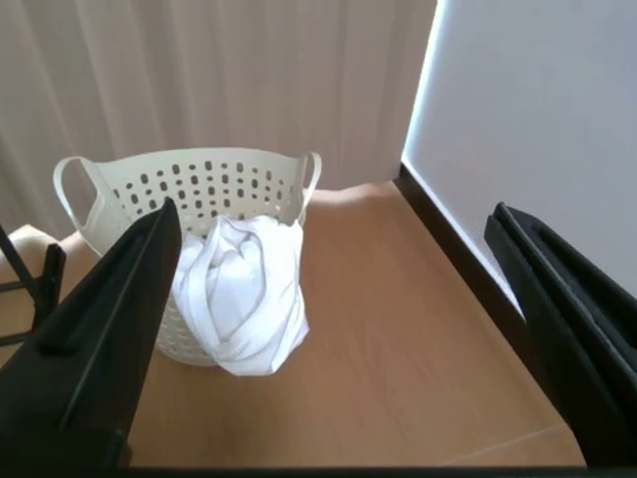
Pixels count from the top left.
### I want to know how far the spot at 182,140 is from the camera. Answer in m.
Maybe 0.982 m.

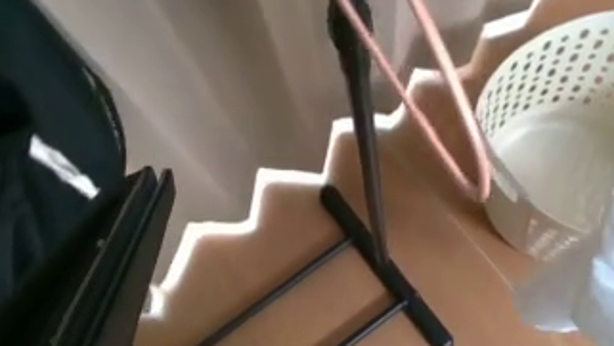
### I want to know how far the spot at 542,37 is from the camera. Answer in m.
Maybe 1.006 m.

